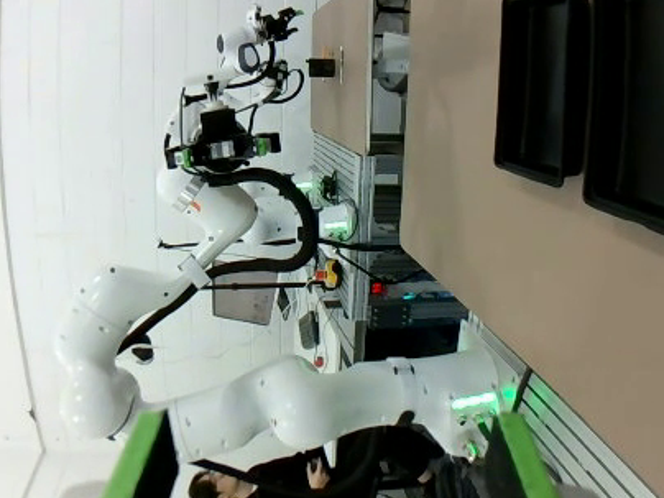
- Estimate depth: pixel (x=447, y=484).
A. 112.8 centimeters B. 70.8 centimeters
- A
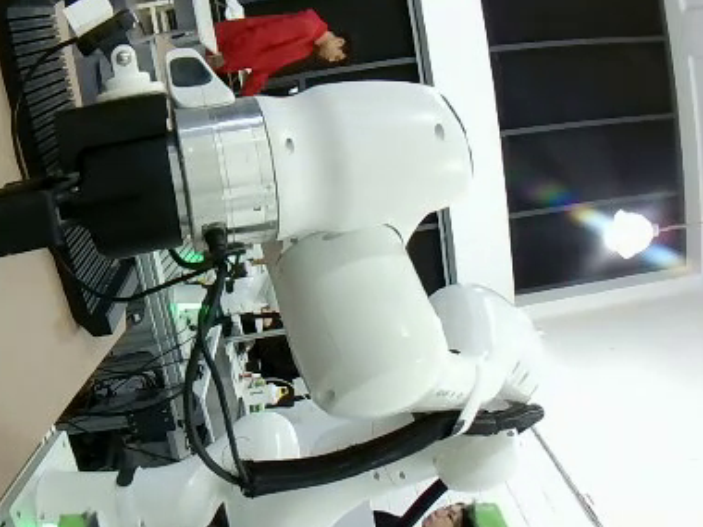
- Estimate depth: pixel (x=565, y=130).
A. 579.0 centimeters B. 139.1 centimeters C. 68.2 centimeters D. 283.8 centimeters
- A
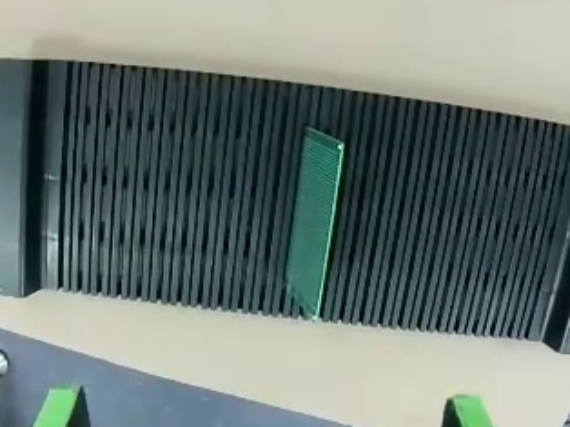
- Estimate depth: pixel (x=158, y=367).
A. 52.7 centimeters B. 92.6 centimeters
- A
